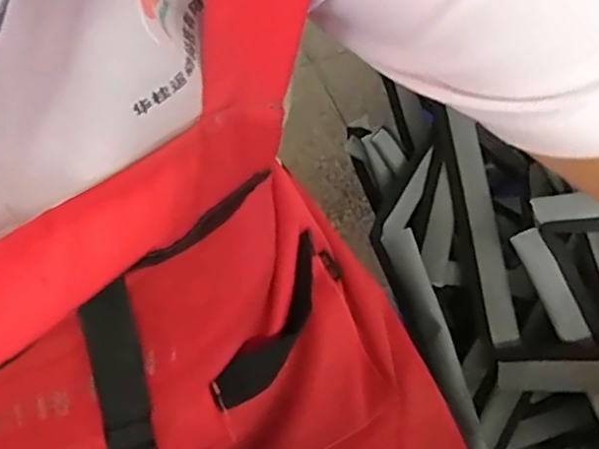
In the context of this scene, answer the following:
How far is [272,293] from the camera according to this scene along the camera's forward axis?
404 mm

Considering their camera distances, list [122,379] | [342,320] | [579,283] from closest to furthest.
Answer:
[122,379], [342,320], [579,283]

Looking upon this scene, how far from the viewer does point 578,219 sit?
0.493 m

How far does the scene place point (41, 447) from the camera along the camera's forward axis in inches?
12.59

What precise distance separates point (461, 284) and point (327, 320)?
0.178 meters

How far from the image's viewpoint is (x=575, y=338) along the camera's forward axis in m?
0.497

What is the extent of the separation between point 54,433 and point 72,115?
178mm

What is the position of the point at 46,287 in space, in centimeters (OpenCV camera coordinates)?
(-9.1, 2.2, 23.0)

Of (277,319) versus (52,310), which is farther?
(277,319)

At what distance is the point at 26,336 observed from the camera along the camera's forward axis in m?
0.236

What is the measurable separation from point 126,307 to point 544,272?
13.12 inches

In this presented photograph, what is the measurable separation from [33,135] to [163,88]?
0.052m

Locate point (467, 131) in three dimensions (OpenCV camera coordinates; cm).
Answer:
(15.8, -8.8, 60.7)

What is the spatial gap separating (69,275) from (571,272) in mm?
396

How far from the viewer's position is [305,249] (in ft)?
1.434

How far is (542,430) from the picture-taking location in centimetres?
56.6

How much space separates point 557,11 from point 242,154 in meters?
0.130

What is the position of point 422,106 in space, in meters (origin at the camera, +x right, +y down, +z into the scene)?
(0.126, -0.121, 0.664)

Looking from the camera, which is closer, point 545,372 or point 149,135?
point 149,135

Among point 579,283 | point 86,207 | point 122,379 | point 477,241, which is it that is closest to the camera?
point 86,207

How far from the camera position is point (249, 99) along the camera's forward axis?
0.806 ft

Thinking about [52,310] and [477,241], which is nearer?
[52,310]

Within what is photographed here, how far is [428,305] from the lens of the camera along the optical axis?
1.679ft
